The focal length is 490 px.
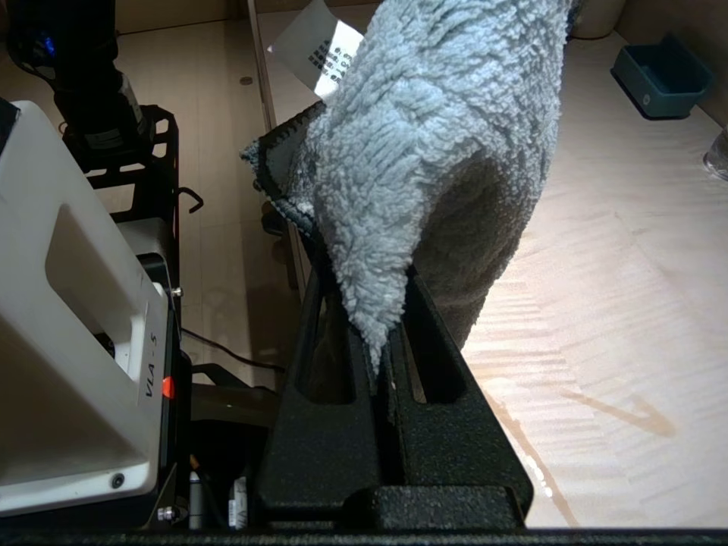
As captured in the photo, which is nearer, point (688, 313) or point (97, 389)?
point (97, 389)

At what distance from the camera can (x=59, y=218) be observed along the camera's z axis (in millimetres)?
289

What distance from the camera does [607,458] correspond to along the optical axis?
0.374 m

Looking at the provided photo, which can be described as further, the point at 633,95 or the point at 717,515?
the point at 633,95

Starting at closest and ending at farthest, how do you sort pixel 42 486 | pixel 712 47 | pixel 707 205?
pixel 42 486, pixel 707 205, pixel 712 47

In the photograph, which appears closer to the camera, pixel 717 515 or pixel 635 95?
pixel 717 515

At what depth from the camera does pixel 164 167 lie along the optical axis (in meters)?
0.563

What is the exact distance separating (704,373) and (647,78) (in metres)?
0.394

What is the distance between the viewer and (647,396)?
0.405 meters

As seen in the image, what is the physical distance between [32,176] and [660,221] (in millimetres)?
556

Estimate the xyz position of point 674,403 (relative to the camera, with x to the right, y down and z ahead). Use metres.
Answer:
(0.242, 0.103, 0.402)

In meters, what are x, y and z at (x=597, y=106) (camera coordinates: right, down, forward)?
(0.296, -0.213, 0.649)

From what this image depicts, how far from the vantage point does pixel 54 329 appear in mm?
253

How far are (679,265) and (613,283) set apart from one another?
0.240 ft

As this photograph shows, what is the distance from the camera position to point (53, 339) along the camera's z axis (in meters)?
0.250

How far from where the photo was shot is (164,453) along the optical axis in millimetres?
373

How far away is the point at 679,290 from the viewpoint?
0.472 metres

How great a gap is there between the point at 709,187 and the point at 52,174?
0.628 meters

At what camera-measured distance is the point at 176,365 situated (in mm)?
436

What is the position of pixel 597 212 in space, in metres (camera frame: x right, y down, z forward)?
(0.242, -0.063, 0.531)

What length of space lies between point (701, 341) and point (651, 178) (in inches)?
8.29

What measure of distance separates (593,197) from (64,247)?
0.506 meters

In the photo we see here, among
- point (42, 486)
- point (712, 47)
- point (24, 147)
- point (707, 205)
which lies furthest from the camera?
point (712, 47)
